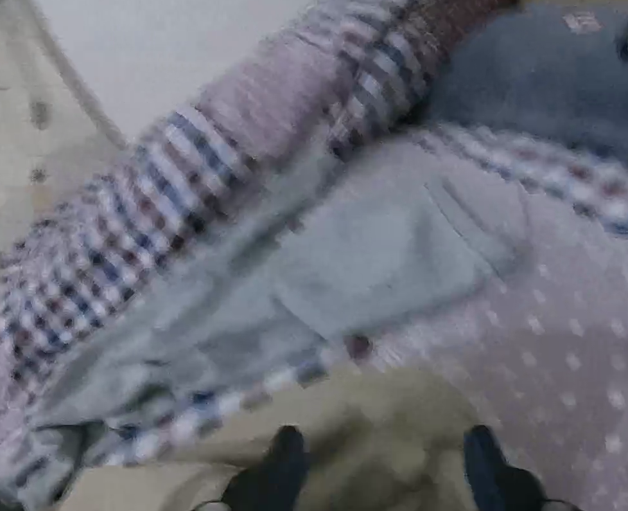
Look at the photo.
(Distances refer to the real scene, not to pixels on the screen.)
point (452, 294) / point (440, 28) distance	25 inches
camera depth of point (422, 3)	25 inches
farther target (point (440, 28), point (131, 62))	point (131, 62)
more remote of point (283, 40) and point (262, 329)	point (283, 40)
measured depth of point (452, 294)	11 inches
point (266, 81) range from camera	26 inches
